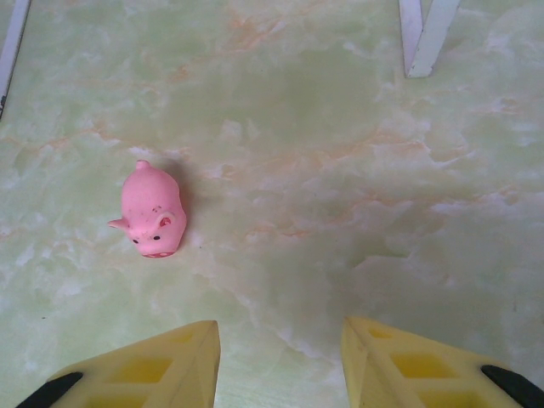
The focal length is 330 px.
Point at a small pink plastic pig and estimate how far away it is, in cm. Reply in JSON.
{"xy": [154, 221], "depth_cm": 16.2}
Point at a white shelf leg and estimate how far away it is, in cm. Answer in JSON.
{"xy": [423, 38], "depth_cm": 15.5}
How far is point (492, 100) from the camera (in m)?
0.18
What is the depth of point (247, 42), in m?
0.21
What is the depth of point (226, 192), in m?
0.19
